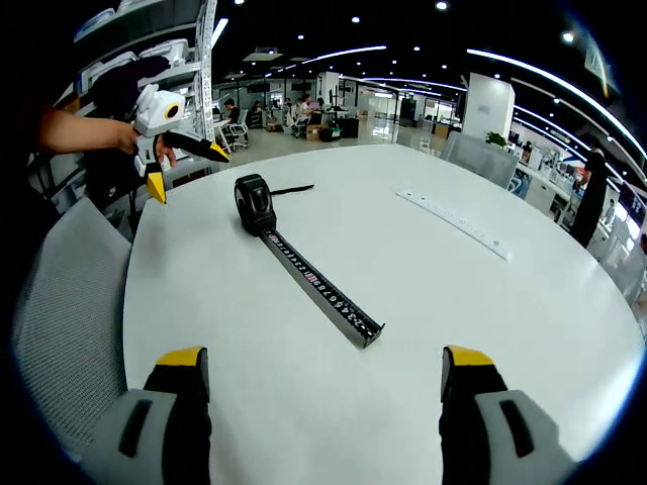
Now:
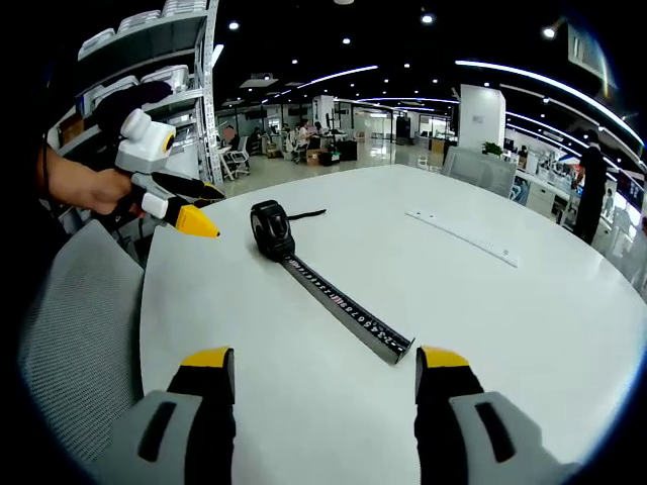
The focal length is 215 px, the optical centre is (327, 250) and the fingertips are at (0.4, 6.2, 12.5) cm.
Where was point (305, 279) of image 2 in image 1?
[283, 254]
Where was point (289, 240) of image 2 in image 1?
[271, 215]
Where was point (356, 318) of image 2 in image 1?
[328, 298]
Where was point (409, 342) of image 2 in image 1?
[379, 326]
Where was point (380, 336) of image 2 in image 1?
[350, 318]
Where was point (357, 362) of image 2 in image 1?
[325, 343]
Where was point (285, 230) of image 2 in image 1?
[266, 205]
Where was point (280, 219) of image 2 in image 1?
[261, 194]
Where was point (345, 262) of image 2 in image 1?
[325, 239]
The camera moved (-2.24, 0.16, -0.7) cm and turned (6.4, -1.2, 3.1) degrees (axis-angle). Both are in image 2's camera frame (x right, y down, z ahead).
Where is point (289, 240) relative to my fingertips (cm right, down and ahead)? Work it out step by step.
Match in image 1: (271, 215)
Lens distortion: too large to triangulate
Depth ≈ 33.0 cm
Right of the camera ≈ -6.0 cm
Down from the camera ≈ -1.5 cm
From the fingertips = (right, down, depth) - fingertips = (-6.0, -1.5, 33.0) - (0.4, 6.2, 12.5) = (-6.4, -7.7, 20.5) cm
Between the fingers? no
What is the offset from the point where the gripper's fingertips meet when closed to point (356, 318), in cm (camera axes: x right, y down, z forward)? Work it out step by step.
Match in image 1: (328, 298)
Lens distortion: too large to triangulate
Depth ≈ 22.0 cm
Right of the camera ≈ 3.0 cm
Down from the camera ≈ 7.3 cm
From the fingertips = (right, down, depth) - fingertips = (3.0, 7.3, 22.0) - (0.4, 6.2, 12.5) = (2.6, 1.1, 9.5) cm
Between the fingers? no
